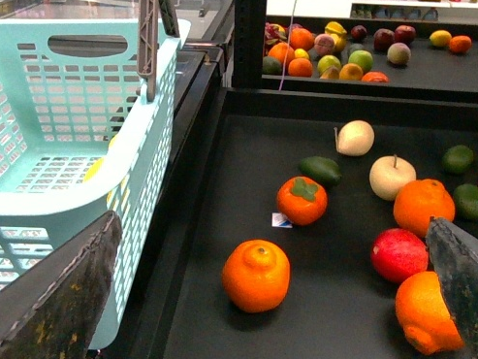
[request] To grasp the knobbly orange, what opening width is needed? In centimeters, please. No need to be exact. Just the number.
[reply] 9
[request] Of the lemon and the teal basket, which sits deeper in the scene?
[reply] lemon
[request] Please determine how far apart the knobbly orange located at (x=256, y=274) and the lemon located at (x=440, y=38) are. In centimeters, please. No need to be exact. Just the number.
[reply] 147
